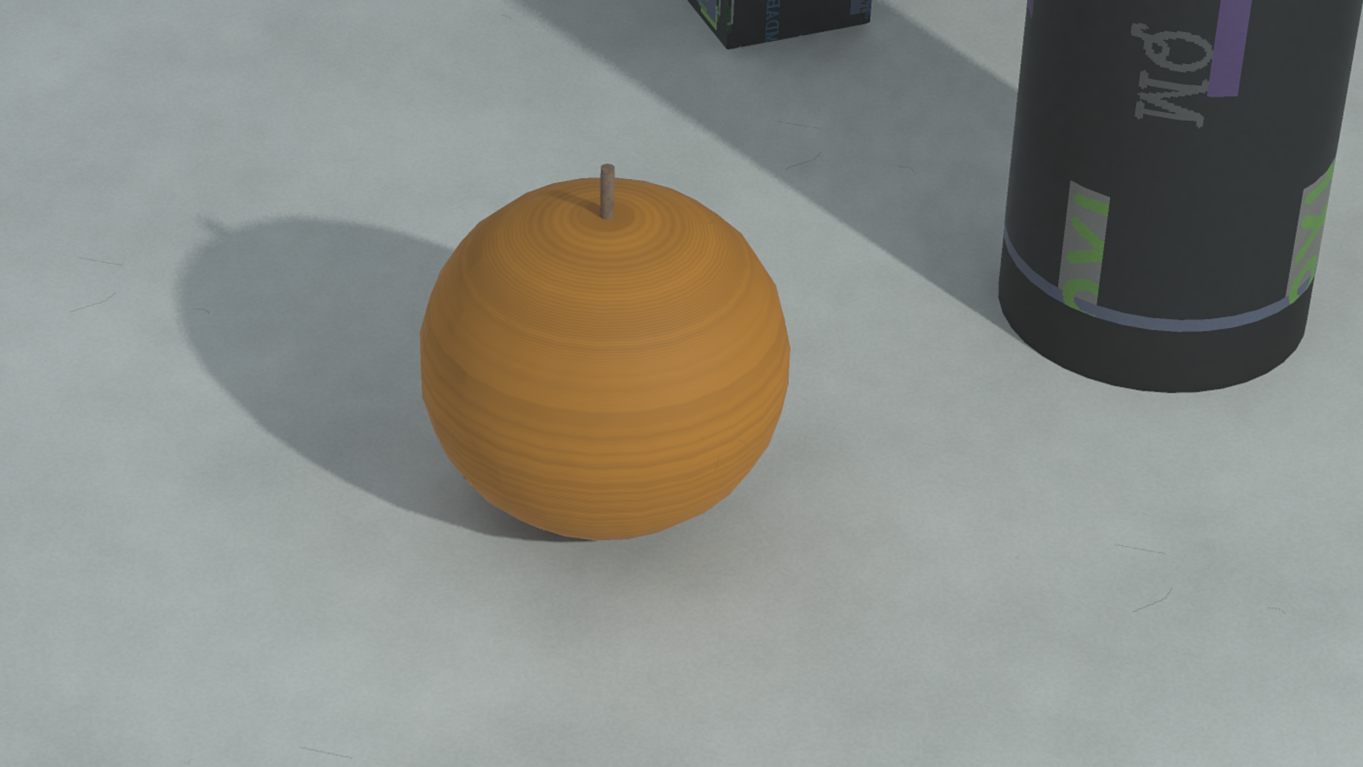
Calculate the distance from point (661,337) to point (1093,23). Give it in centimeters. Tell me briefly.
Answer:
Best guess: 10.7 centimetres.
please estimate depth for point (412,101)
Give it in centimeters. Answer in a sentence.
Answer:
It's 72.1 centimetres away.
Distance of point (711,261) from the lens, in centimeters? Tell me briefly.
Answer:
57.2 centimetres.
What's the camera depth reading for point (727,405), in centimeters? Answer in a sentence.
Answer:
Point (727,405) sits about 56.9 centimetres away.
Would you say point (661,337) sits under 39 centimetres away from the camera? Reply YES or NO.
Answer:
NO
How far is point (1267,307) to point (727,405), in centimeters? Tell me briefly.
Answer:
About 12.7 centimetres, straight-line.
